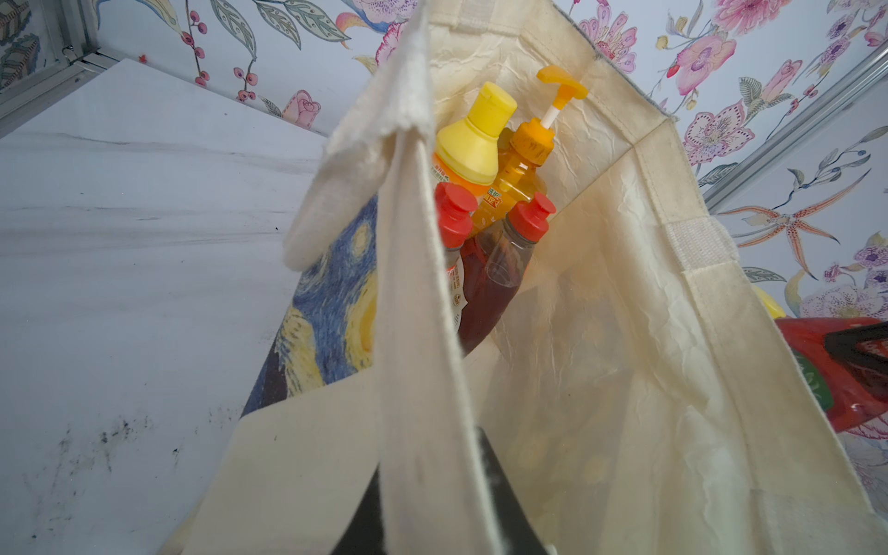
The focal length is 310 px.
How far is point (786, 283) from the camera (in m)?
0.639
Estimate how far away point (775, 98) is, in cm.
62.9
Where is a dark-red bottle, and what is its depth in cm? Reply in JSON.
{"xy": [497, 251], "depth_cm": 23.1}
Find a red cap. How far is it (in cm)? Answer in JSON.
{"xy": [528, 214], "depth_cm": 21.7}
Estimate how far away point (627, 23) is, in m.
0.511
